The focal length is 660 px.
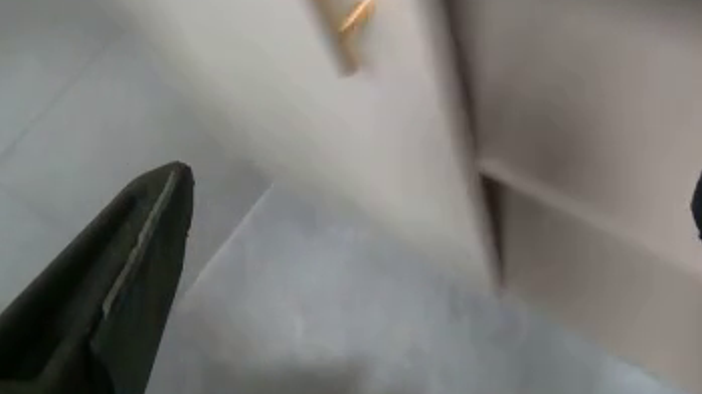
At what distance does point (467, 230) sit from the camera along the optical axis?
65.6cm

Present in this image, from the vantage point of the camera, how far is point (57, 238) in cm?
79.9

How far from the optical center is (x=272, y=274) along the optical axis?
98.8 cm

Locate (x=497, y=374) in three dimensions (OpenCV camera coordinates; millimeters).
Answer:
(191, 231, 838)

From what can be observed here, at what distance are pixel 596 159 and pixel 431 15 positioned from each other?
20.7 centimetres

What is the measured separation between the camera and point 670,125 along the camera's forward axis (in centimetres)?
48.9

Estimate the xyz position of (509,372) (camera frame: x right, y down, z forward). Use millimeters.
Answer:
(206, 228, 835)

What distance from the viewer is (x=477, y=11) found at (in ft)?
1.887

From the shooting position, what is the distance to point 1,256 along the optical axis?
0.760m

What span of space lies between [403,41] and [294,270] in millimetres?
626

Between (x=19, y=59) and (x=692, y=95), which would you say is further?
(x=19, y=59)

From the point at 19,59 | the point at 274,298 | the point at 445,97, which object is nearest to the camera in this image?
the point at 445,97

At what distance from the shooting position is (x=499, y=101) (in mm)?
534

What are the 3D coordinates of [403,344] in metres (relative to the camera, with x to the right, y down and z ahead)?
(0.072, 0.201, 0.888)

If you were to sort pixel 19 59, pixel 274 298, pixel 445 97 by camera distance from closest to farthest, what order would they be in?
pixel 445 97 → pixel 19 59 → pixel 274 298

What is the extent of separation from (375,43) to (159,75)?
45.7cm

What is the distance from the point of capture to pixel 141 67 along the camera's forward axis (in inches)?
30.93

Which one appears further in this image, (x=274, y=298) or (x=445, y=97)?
(x=274, y=298)

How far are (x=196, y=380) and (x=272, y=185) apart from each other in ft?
1.029

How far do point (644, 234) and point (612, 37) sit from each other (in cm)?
17.1

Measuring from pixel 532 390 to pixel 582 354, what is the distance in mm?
80

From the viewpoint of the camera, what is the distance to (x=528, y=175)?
0.509m

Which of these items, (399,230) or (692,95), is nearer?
(692,95)
